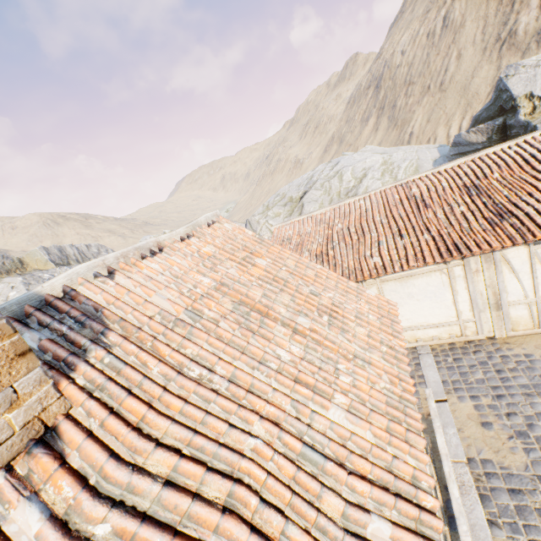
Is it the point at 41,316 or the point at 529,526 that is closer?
the point at 41,316

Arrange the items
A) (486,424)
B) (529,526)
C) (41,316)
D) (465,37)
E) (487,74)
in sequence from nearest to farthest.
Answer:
(41,316) < (529,526) < (486,424) < (487,74) < (465,37)

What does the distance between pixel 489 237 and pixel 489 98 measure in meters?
33.9

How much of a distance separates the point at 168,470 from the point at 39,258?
159 ft

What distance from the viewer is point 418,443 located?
2934 millimetres

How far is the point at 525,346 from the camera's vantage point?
6973 mm

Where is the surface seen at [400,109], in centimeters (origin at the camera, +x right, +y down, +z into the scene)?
(2015, -2500, 4200)

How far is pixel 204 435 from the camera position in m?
2.22

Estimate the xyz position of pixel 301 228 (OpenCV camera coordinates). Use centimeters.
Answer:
(119, -161, 1043)

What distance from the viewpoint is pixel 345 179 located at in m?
19.6

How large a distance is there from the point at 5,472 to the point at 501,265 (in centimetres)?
916

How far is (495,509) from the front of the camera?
14.6 ft

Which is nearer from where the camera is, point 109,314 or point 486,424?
point 109,314

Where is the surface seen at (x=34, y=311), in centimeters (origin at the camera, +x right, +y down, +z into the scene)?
(-223, 39, 255)

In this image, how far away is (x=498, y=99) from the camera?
16156mm

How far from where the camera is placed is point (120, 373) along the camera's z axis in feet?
7.91

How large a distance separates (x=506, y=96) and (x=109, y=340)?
21987 mm

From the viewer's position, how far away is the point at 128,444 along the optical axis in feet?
6.56

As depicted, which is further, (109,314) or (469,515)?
(469,515)

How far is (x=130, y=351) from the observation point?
8.53ft

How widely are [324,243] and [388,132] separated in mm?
43013

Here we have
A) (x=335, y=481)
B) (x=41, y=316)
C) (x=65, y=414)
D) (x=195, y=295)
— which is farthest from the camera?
(x=195, y=295)

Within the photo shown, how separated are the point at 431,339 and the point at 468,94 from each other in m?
37.3
